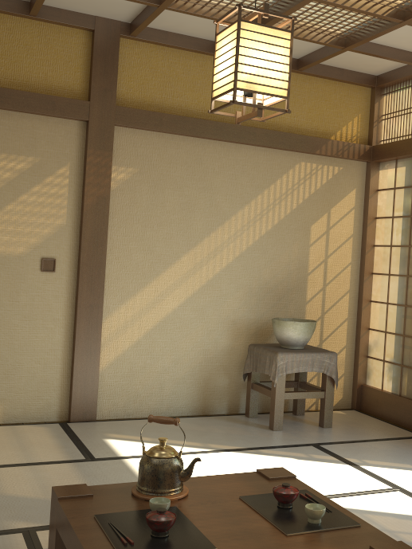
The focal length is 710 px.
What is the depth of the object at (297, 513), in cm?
263.2
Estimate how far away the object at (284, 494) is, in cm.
266.2
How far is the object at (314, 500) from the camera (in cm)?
271.8
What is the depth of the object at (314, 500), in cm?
271.1
